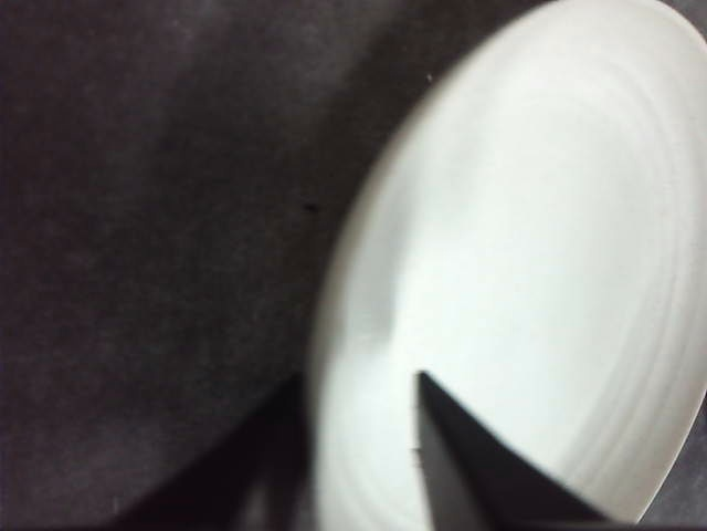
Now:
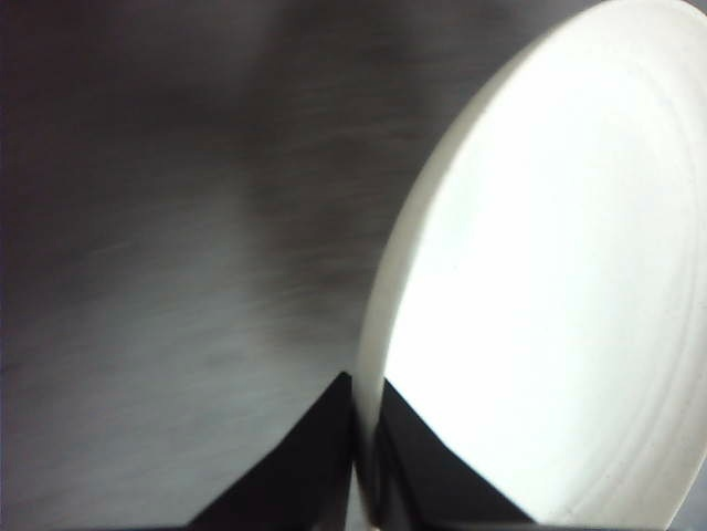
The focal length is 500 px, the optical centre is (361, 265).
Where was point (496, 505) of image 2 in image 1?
on the gripper
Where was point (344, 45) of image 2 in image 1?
out of view
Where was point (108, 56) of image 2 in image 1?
out of view
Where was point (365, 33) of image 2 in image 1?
out of view
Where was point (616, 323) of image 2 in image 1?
out of view
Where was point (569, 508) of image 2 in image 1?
out of view
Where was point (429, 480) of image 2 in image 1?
on the gripper
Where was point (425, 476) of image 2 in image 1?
on the gripper
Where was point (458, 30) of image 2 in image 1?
out of view
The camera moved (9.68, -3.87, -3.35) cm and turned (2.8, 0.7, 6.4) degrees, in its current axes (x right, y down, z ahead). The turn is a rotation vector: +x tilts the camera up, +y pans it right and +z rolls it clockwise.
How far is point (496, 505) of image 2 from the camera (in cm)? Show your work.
In image 1: it moves with the camera, so can't triangulate
Depth by eye ~ 7.1 cm
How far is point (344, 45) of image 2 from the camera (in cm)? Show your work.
In image 1: out of view, so can't triangulate
Depth by eye ~ 21.5 cm
